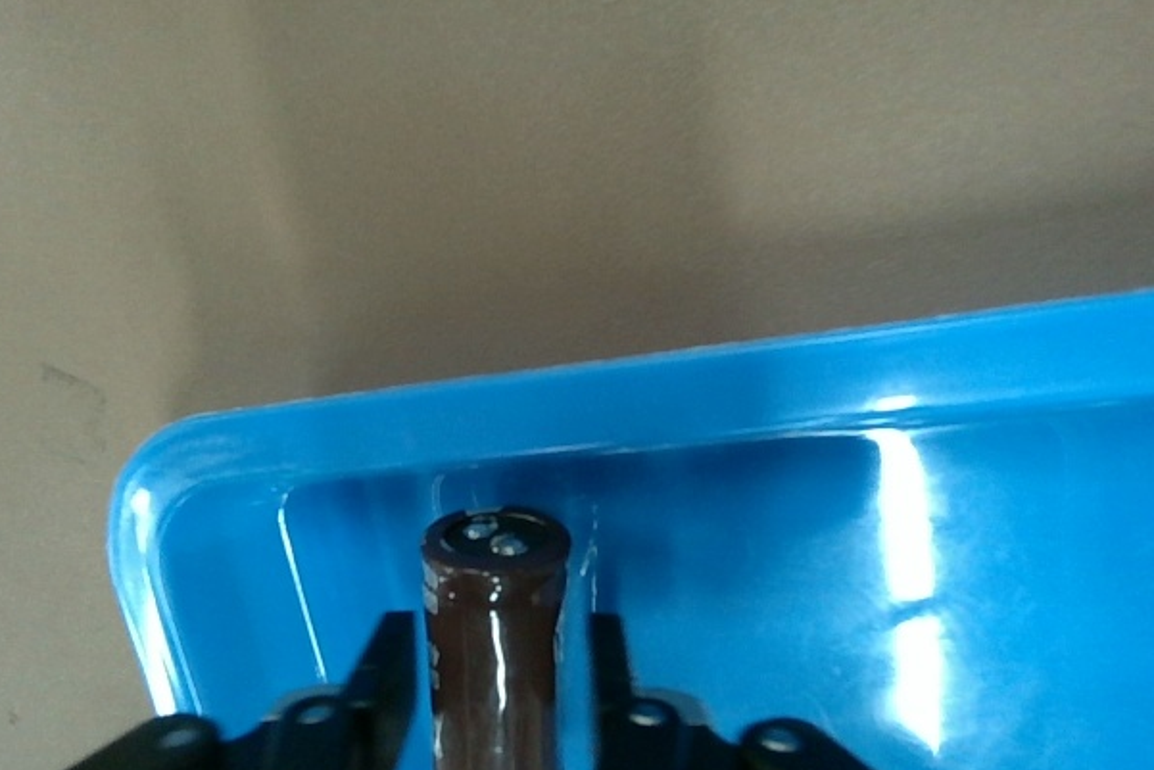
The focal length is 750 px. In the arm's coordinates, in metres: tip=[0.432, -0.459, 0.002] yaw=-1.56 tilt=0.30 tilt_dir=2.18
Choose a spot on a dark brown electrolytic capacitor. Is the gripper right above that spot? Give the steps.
Dark brown electrolytic capacitor: pixel (492, 680)
Where the gripper would land: (499, 681)
Gap right in the picture ≈ 0.006 m
Gap up in the picture ≈ 0.017 m
Picture right, in the arm's axes = (cos(yaw), sin(yaw)) = (cos(-1.56), sin(-1.56)) = (0.011, -1.000)
Picture up, in the arm's axes = (-sin(yaw), cos(yaw)) = (1.000, 0.011)
Move = gap right * picture right + gap up * picture up = 0.006 * (0.011, -1.000) + 0.017 * (1.000, 0.011) = (0.017, -0.006) m
Goal = tip + move = (0.432, -0.459) + (0.017, -0.006) = (0.449, -0.465) m
Length of the move = sqrt(0.017^2 + (-0.006)^2) = 0.018 m
Lined up (within 0.02 m)? 0.018 < 0.02, so yes
